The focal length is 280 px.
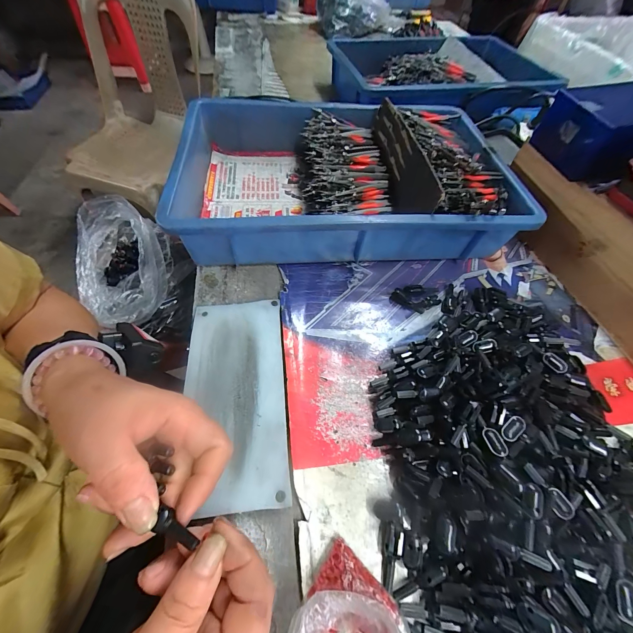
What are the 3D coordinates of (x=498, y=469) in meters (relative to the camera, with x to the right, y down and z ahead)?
(0.144, 0.121, 0.221)

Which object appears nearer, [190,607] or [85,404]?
[190,607]

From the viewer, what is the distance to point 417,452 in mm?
239

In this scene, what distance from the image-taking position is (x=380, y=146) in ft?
1.424

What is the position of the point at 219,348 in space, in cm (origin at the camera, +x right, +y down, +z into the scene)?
(-10.1, 3.3, 28.9)

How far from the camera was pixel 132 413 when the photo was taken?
6.69 inches

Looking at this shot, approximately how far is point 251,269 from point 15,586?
332 mm

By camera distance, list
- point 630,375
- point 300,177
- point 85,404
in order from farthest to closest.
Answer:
point 300,177
point 630,375
point 85,404

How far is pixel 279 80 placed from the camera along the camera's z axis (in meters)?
0.675

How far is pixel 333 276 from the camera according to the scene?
0.363 metres

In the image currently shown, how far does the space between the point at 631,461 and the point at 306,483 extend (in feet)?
0.974

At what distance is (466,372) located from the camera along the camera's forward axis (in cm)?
26.7

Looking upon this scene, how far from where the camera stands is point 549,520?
207 millimetres

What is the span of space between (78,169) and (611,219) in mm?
1242

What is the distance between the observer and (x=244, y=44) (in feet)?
2.743

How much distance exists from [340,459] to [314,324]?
0.139 meters

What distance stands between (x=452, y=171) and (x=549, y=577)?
0.391 meters

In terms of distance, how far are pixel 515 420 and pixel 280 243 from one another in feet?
0.934

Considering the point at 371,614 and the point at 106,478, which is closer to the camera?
the point at 106,478

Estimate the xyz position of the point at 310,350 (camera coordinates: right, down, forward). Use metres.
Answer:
(-0.006, 0.036, 0.302)

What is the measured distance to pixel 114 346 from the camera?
25.5 cm

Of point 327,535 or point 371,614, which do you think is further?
point 327,535

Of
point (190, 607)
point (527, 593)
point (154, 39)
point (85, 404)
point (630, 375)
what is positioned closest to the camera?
point (190, 607)
